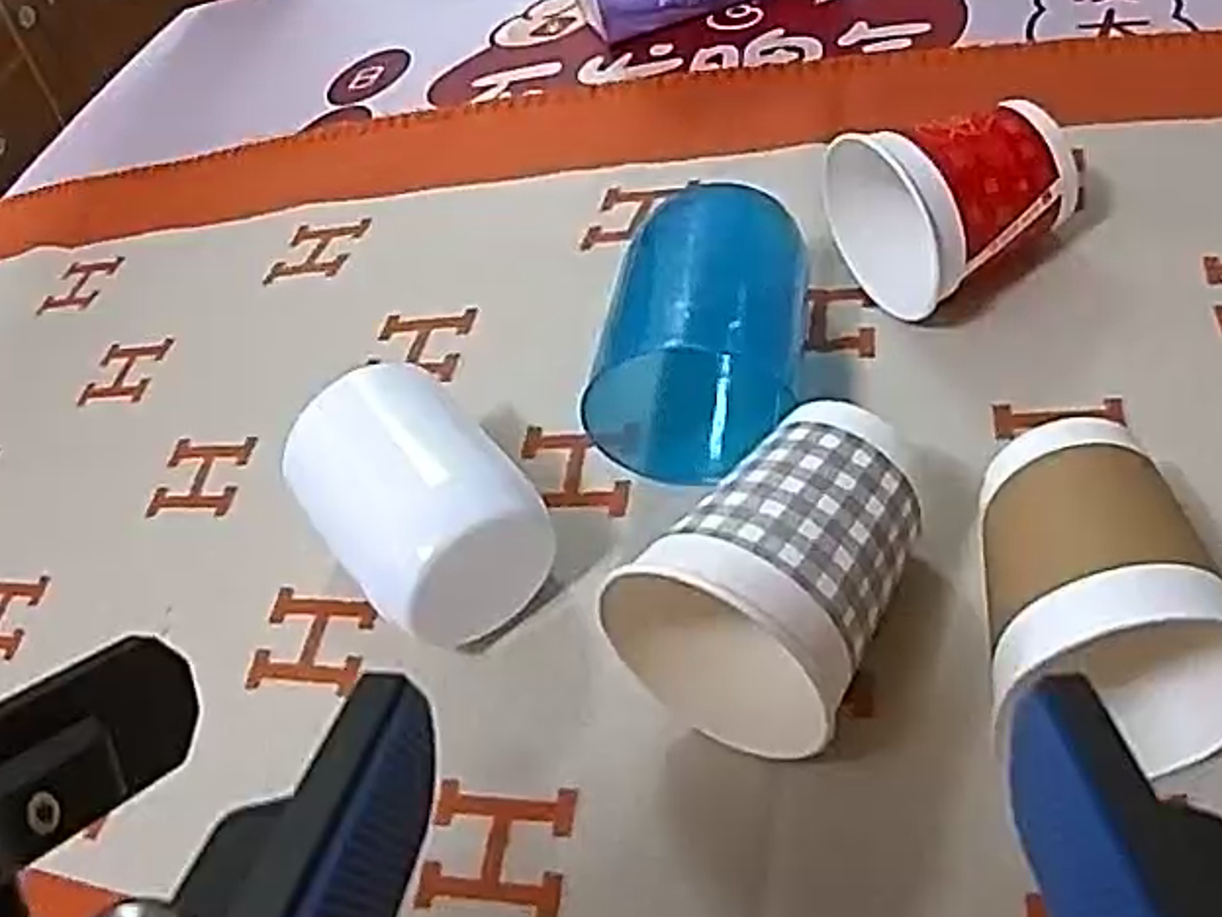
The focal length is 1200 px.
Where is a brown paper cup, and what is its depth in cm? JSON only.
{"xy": [1115, 588], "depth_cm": 26.9}
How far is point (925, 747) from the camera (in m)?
0.323
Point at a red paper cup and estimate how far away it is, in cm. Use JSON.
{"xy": [944, 206], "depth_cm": 40.6}
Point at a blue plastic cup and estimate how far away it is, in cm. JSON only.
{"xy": [700, 334], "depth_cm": 38.3}
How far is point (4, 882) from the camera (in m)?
0.085
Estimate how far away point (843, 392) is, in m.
0.428
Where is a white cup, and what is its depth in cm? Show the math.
Pixel: (416, 500)
Endpoints: (341, 569), (497, 440)
Size in the image = √((497 − 341)² + (569 − 440)²) = 202 px
Actual size ≈ 6.6 cm
Distance from the camera = focal length × actual size / size in the image = 1200 × 6.6 / 202 = 39.2 cm
